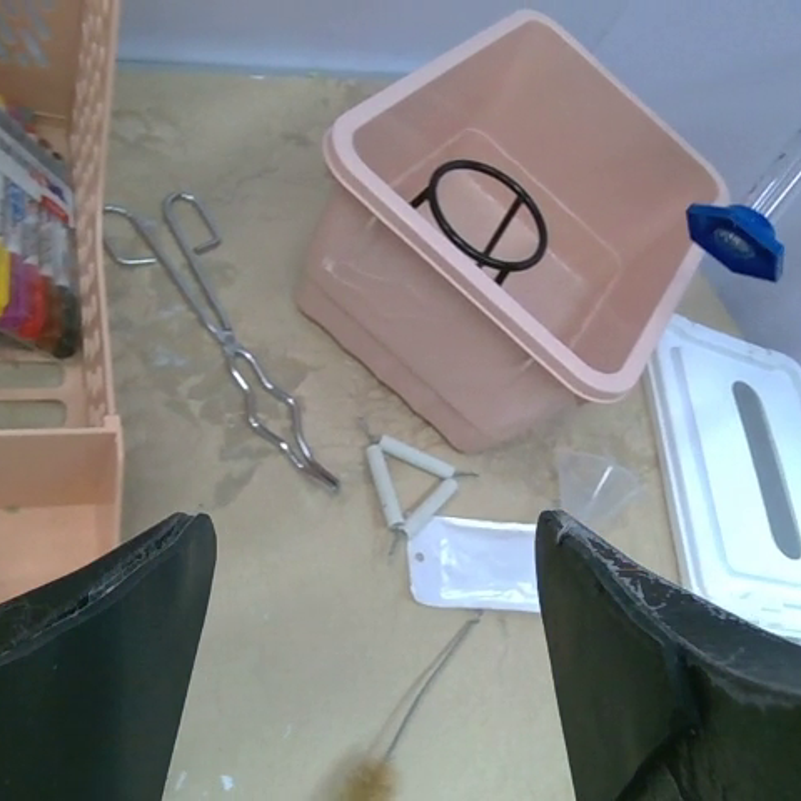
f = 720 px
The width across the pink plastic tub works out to 21.3 cm.
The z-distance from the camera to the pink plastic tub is 40.2 cm.
